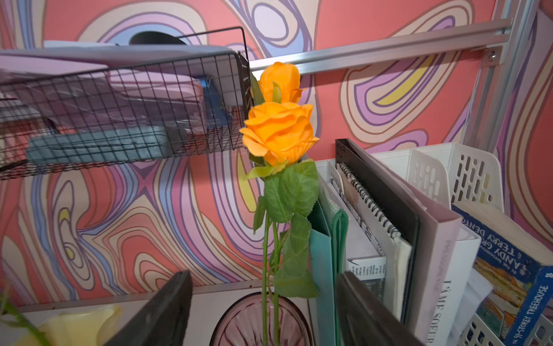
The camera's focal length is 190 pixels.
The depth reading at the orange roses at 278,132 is 171mm.
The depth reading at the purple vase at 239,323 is 212mm.
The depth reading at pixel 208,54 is 179mm.
